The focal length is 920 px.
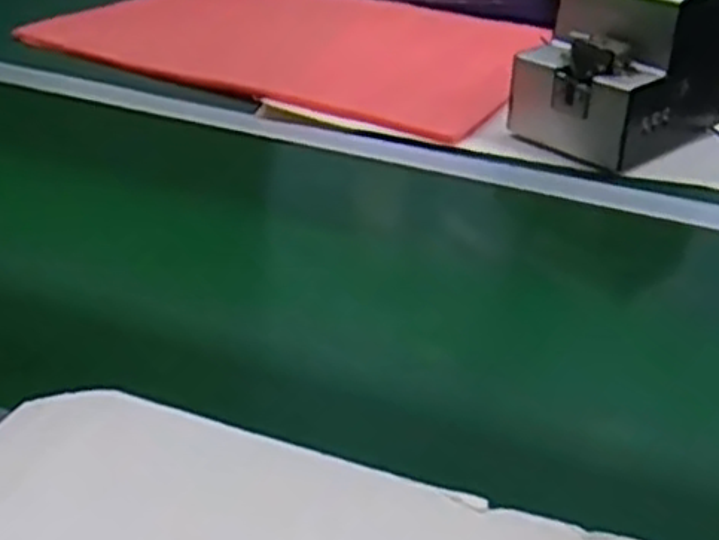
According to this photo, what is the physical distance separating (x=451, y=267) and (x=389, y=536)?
45.18 inches

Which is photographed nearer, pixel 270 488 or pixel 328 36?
pixel 270 488

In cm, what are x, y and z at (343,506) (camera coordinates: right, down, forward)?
(-0.8, 11.1, 43.4)

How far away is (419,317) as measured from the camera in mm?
1633

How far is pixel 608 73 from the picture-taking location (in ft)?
2.552

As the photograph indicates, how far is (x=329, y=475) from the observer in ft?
1.475

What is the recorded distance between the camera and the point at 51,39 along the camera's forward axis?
1.051m

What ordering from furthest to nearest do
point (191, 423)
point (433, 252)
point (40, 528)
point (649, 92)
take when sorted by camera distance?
point (433, 252) → point (649, 92) → point (191, 423) → point (40, 528)

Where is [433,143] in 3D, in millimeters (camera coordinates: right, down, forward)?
(68, -115, 835)

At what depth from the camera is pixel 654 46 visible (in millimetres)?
788

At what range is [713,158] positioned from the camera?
2.718 feet

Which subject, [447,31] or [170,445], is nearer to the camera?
[170,445]

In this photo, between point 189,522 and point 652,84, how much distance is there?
1.808 ft

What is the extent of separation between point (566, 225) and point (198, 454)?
0.667 metres

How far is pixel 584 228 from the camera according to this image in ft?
3.379

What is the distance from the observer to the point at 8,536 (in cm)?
41.5

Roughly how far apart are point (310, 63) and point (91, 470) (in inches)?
29.38

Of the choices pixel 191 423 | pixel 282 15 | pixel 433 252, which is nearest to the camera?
pixel 191 423

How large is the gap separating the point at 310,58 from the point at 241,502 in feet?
2.542

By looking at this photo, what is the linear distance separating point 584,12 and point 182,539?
62.1 cm

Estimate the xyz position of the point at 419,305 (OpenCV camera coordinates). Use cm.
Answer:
(10.5, 6.3, 162.8)

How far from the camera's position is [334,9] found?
1.222 metres
